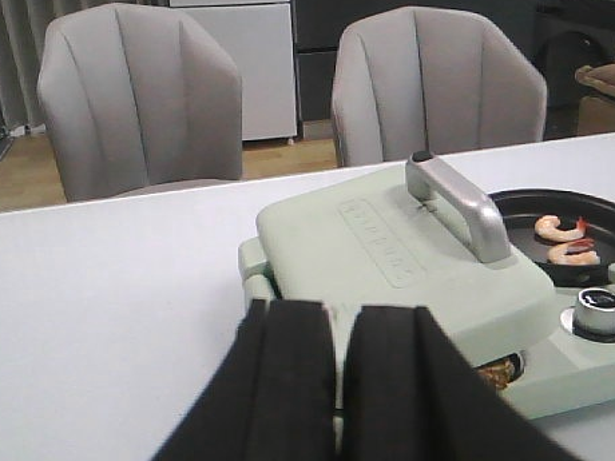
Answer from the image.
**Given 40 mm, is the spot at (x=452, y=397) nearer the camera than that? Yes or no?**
No

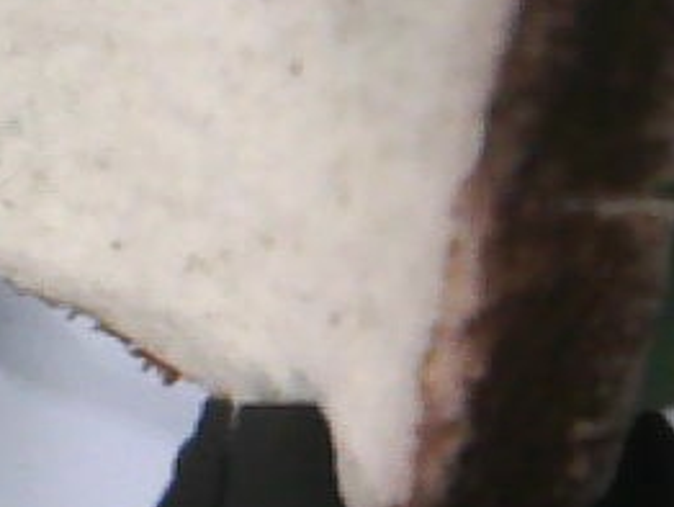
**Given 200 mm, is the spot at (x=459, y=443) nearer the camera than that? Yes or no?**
Yes

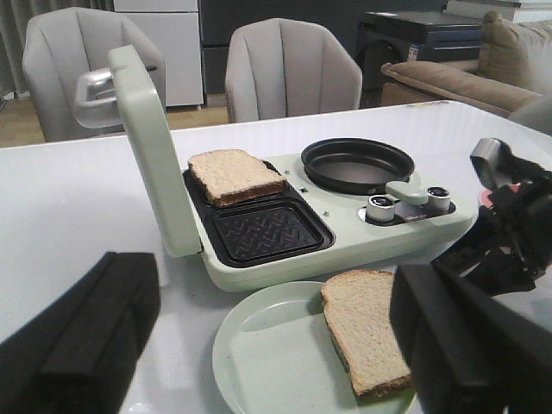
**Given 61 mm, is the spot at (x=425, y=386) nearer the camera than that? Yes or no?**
No

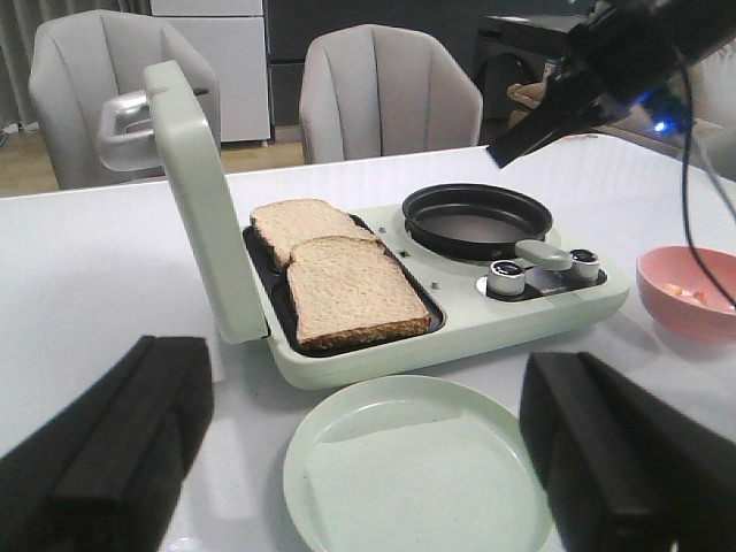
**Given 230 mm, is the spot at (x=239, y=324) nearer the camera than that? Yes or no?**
No

